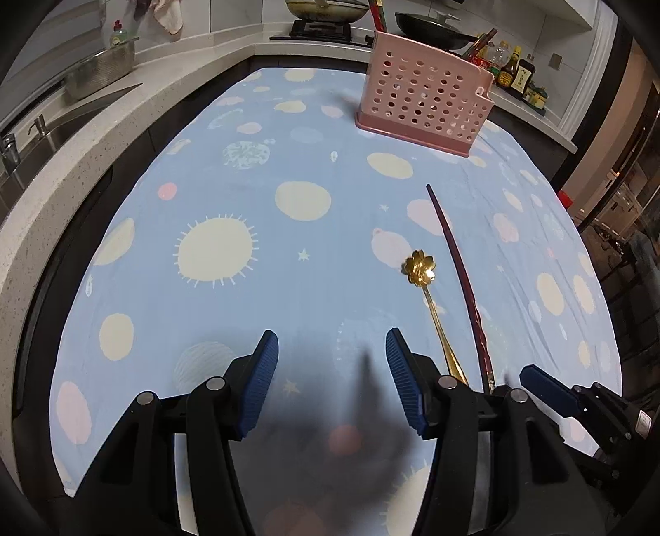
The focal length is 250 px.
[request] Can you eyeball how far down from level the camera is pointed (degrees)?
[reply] 57
